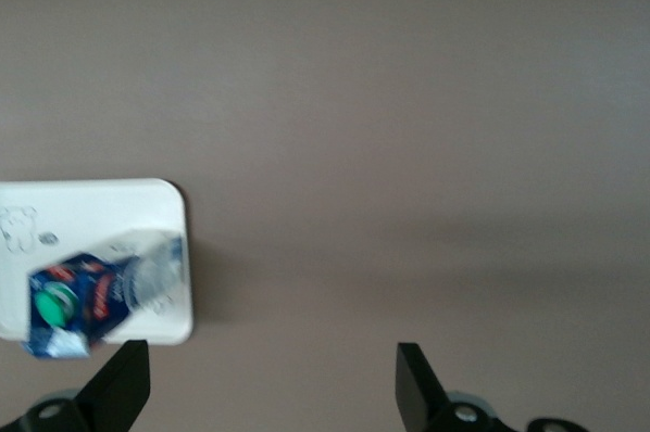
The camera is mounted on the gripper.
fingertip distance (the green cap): 0.288 metres
